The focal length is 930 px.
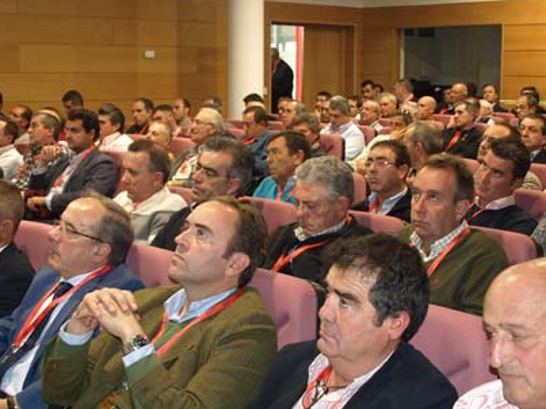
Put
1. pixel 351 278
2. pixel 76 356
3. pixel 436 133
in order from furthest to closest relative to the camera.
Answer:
pixel 436 133
pixel 76 356
pixel 351 278

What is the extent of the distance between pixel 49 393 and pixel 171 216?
77.8 inches

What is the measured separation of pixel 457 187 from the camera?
3328mm

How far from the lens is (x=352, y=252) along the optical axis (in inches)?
80.6

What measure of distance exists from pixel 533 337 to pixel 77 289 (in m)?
1.65

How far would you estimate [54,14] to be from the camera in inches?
496

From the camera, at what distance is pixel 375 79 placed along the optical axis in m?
16.0

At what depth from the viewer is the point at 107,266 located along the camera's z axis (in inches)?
117

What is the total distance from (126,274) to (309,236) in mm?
985

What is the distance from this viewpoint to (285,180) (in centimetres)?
561

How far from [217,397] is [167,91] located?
12.0 metres

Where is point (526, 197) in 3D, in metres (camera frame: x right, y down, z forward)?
(1.30, -0.04, 4.71)

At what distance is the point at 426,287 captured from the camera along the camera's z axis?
2047 millimetres

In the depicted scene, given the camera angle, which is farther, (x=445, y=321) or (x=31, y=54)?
(x=31, y=54)

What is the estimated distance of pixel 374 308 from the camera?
196 cm

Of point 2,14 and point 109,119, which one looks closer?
point 109,119

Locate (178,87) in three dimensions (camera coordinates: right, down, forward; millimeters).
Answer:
(-1399, -1729, 13977)

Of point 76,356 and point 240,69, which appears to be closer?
point 76,356

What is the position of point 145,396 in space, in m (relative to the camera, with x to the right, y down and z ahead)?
(-0.28, 0.43, 2.08)

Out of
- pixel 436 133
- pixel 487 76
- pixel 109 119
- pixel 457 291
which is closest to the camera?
pixel 457 291

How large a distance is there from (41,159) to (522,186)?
3.53 meters

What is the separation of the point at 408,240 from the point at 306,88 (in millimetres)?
12809

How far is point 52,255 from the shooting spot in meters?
2.94
